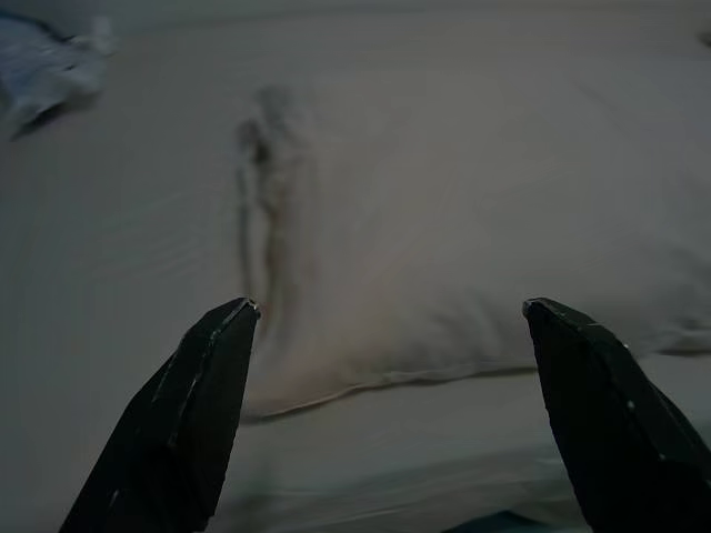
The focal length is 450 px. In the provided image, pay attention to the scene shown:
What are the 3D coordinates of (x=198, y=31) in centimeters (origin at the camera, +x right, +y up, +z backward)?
(-30.5, 44.3, -84.7)

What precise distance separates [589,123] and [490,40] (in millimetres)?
471

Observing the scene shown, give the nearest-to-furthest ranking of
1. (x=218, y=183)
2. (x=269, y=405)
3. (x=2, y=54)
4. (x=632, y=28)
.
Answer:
(x=269, y=405) < (x=218, y=183) < (x=2, y=54) < (x=632, y=28)

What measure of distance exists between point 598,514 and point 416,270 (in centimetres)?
26.1

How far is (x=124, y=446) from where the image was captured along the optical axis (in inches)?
2.59

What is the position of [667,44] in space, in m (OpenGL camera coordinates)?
(0.579, 0.417, -0.846)

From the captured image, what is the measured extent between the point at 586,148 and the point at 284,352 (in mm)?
327

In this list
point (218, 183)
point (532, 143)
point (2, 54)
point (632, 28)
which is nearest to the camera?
point (532, 143)

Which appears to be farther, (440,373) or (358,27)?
(358,27)

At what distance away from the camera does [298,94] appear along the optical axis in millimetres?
493

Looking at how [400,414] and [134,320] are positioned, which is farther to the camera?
[134,320]

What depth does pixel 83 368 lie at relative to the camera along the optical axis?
0.424 metres

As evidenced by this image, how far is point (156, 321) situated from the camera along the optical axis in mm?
449

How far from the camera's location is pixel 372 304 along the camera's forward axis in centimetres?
32.6

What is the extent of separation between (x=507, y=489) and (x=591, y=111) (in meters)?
0.373

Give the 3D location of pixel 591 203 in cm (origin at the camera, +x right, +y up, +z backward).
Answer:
(19.2, 5.2, -37.3)

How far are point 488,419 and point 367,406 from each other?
0.097 meters

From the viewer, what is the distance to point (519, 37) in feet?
2.758

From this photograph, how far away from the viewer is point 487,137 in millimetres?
425

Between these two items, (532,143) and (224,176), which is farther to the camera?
(224,176)

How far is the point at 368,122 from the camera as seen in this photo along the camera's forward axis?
44.2 cm

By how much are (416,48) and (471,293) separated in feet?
2.060

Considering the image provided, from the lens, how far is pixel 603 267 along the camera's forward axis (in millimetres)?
347
